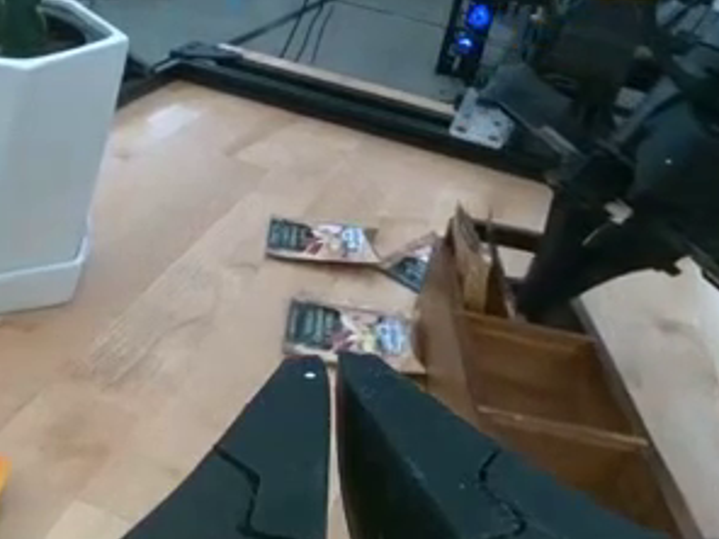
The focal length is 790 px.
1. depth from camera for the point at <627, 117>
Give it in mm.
393 mm.
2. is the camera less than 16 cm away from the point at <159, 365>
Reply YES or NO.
NO.
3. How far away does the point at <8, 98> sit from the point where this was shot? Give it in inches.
12.5 in.
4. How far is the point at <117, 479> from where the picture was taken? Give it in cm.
31.4 cm.
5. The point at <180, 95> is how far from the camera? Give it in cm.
73.6 cm.
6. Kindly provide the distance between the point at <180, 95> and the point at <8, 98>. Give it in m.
0.429 m.
